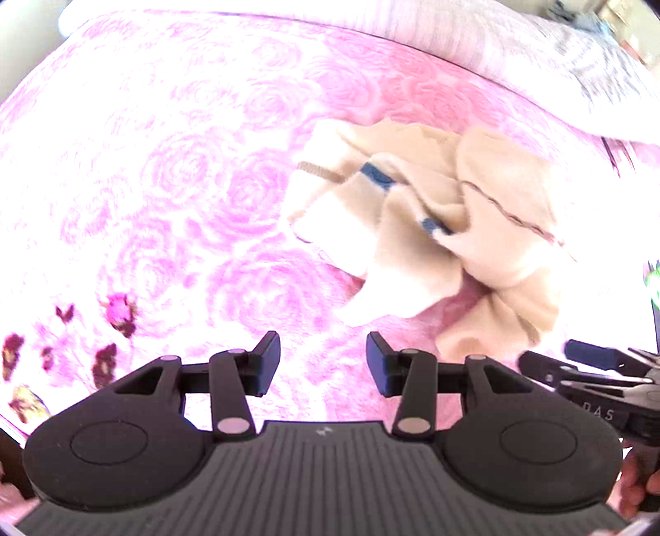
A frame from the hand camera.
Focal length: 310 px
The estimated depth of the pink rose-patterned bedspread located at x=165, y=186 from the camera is 320 millimeters.
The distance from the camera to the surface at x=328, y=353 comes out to 282 millimeters.
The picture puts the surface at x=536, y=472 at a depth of 38 millimeters.
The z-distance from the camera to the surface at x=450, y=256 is 269 millimeters.
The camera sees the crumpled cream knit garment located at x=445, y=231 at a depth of 251 millimeters.
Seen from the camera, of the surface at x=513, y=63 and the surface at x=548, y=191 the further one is the surface at x=513, y=63.
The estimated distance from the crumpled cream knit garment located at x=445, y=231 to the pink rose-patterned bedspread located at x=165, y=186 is 307 millimeters.
